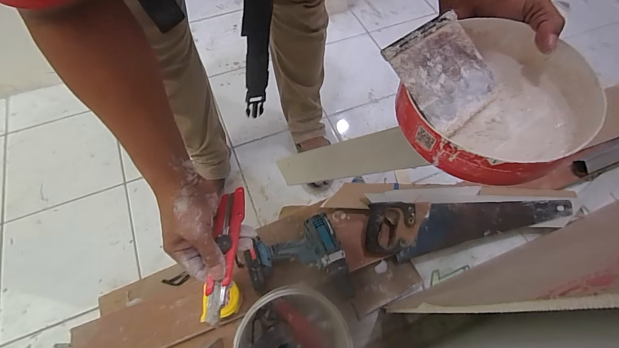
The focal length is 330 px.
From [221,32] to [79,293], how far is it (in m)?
0.916

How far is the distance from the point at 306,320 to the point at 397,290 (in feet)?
0.718

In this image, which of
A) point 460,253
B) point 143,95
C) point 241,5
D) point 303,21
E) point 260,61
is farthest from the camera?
point 241,5

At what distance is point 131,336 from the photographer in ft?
2.143

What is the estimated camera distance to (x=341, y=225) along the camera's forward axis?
79.9 cm

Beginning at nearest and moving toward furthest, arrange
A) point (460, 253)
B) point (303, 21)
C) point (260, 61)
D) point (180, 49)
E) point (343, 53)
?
point (260, 61)
point (180, 49)
point (303, 21)
point (460, 253)
point (343, 53)

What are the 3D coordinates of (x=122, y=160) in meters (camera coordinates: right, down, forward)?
(-0.512, -0.037, 0.892)

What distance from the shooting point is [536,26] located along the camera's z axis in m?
0.323

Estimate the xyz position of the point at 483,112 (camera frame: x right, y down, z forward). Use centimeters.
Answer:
(18.0, -6.4, 33.6)

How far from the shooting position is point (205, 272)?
15.64 inches

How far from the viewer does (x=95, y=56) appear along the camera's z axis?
1.114ft

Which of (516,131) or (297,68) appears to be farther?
(297,68)

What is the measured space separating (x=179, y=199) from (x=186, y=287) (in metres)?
0.421

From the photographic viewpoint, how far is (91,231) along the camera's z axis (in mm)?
807

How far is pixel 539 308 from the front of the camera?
274mm

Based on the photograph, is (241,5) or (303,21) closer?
(303,21)

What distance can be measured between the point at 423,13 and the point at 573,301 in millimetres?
1193

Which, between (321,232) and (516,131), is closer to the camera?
(516,131)

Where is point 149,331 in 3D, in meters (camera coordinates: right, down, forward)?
(-0.323, 0.318, 0.660)

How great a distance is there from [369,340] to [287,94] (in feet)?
2.003

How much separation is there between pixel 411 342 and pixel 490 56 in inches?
23.93

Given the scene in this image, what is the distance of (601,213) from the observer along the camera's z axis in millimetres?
882

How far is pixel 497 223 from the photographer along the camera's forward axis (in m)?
0.766
